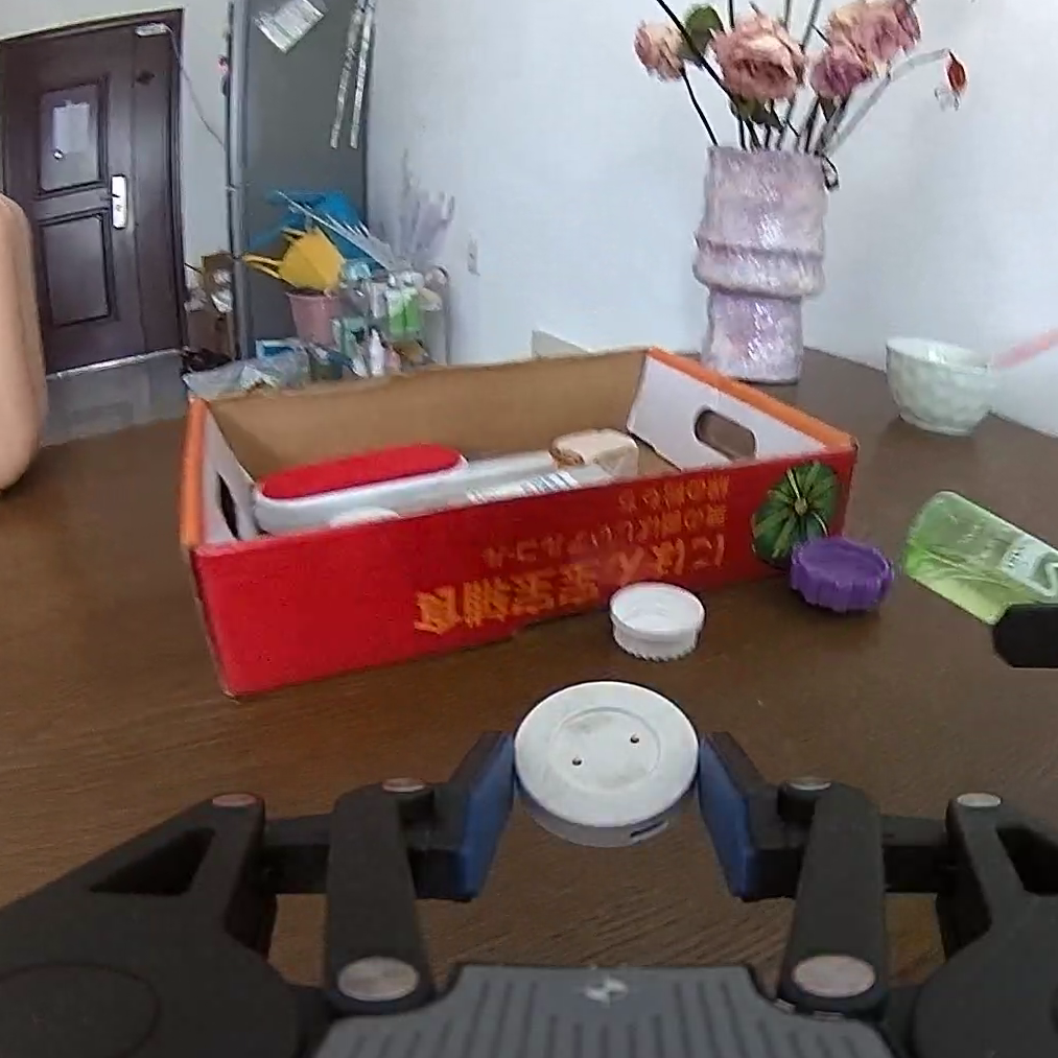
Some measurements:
point-to-point distance the red cardboard box at pixel (x=738, y=477)–the purple ribbed lid at pixel (x=831, y=571) (centimeters): 6.7
depth at the red cardboard box (centimeters): 36.7
the purple ribbed lid measured width (centimeters): 5.2
the purple ribbed lid distance to camera (centimeters): 37.8
